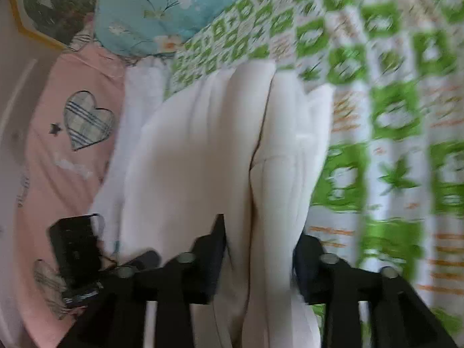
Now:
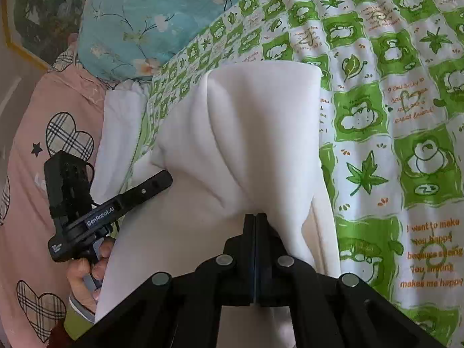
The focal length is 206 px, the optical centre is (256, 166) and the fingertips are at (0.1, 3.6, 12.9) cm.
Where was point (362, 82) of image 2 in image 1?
[400, 79]
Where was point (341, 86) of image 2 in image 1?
[379, 80]
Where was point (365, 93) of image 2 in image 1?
[403, 91]
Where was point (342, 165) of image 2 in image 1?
[375, 165]
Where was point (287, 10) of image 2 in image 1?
out of view
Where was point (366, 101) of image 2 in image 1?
[403, 100]
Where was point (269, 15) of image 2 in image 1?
out of view
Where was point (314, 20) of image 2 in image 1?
[351, 6]
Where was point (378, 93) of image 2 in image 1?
[415, 94]
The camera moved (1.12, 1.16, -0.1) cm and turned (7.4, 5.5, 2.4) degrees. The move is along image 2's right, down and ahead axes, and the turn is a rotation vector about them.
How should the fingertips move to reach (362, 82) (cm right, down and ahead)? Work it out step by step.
In image 1: (400, 79)
Lens distortion: too large to triangulate
Depth ≈ 13.2 cm
Right of the camera ≈ 8.1 cm
Down from the camera ≈ -6.4 cm
Offset = (right, down, depth) - fingertips = (8.1, -6.4, 13.2) - (0.1, 3.6, 12.9) = (8.0, -10.0, 0.3) cm
Would closing now pinch that exact spot? no
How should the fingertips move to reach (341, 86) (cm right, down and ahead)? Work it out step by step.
In image 1: (379, 80)
Lens distortion: too large to triangulate
Depth ≈ 14.5 cm
Right of the camera ≈ 6.7 cm
Down from the camera ≈ -6.3 cm
Offset = (right, down, depth) - fingertips = (6.7, -6.3, 14.5) - (0.1, 3.6, 12.9) = (6.6, -9.9, 1.6) cm
Would closing now pinch that exact spot? no
